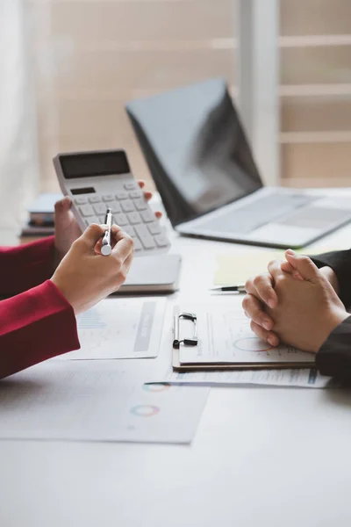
Q: Camera distance of the clipboard? Report lengths in m.
A: 1.56 m.
Q: What's the depth to the printed document at (230, 339)? Report lengths in m.
A: 1.65 m.
Q: Could you check if the pen at (107, 234) is closer to the camera than 2.6 m?
A: Yes.
Q: please estimate depth for the white document at (253, 379)
Report lengths in m.
A: 1.53 m.
Q: How far away does the laptop keyboard sit from the point where this was shot? Report lengths in m.
A: 2.41 m.
Q: Would you say the surface at (231, 241) sits under 3 m away from the camera?
A: Yes.
Q: Is it the surface at (150, 429) or the surface at (190, 138) that's farther from the camera?
A: The surface at (190, 138).
Q: Looking at this photo, what's the depth of the surface at (180, 97)? Report lengths in m.
A: 2.47 m.
